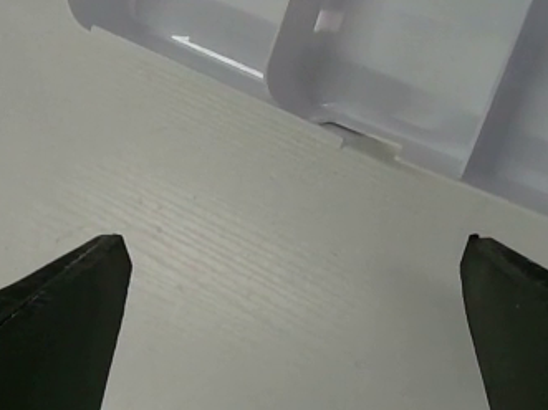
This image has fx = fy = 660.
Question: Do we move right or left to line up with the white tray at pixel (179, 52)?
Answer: Pretty sure it's left.

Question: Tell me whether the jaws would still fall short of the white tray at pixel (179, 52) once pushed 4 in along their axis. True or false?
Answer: True.

